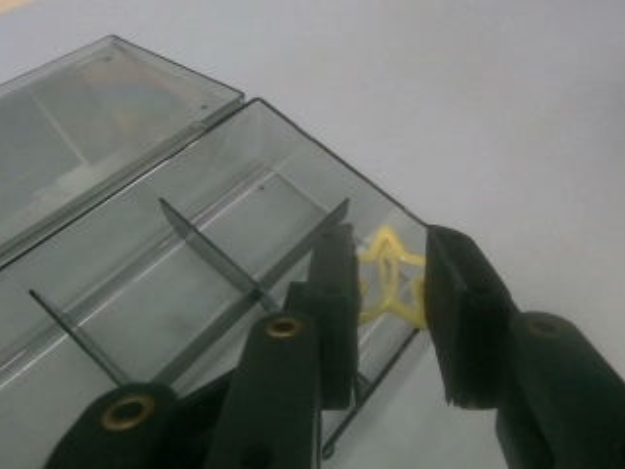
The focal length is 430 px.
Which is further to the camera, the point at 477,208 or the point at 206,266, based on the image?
the point at 477,208

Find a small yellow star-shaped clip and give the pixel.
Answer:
[389, 278]

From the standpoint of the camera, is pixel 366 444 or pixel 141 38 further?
pixel 141 38

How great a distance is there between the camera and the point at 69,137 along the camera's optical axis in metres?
0.229

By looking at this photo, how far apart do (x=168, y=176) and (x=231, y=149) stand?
36 mm

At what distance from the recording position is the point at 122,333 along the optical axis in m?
0.184

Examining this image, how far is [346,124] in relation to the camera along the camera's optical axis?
0.256 m

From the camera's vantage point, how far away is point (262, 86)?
26.3cm

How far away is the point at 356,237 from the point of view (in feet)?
0.713

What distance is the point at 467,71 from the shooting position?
0.957 ft

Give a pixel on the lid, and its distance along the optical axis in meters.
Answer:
(73, 137), 0.229 meters

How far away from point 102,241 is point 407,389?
14.4cm

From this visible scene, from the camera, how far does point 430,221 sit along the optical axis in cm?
22.7

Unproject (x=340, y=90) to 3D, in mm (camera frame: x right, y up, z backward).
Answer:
(18, 91, -269)

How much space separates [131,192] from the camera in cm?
17.8

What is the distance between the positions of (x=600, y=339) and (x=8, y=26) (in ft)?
1.226

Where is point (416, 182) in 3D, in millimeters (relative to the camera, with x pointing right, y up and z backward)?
(60, 30, -240)

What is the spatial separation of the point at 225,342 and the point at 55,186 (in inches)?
4.50

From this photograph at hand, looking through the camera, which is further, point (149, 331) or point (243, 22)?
point (243, 22)
